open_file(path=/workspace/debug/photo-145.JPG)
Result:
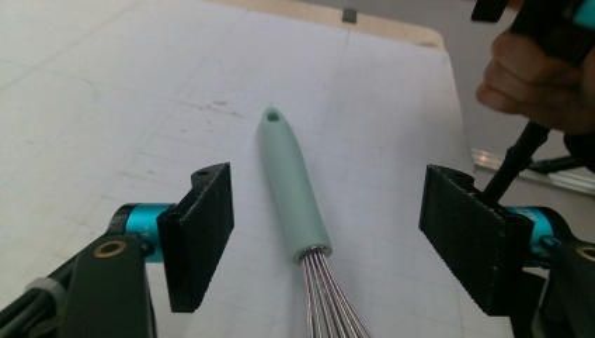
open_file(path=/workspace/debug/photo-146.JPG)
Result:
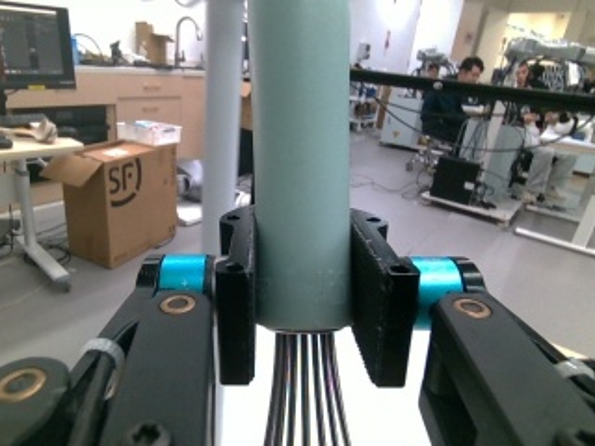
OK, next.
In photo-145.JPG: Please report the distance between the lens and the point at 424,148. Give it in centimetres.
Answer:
24.7 cm
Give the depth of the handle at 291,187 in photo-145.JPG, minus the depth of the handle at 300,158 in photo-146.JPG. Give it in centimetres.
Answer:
9.0 cm
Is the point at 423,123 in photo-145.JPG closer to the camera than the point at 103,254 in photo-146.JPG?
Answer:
Yep
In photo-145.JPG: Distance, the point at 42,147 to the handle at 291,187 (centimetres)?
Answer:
17.0 cm
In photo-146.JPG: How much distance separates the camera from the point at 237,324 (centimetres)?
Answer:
7.2 cm
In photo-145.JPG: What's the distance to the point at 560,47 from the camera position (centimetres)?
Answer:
17.2 cm
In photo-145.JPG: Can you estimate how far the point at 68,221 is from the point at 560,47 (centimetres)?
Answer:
29.4 cm
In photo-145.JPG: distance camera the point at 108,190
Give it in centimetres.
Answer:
18.4 cm
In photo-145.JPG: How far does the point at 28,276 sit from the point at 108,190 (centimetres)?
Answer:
5.6 cm
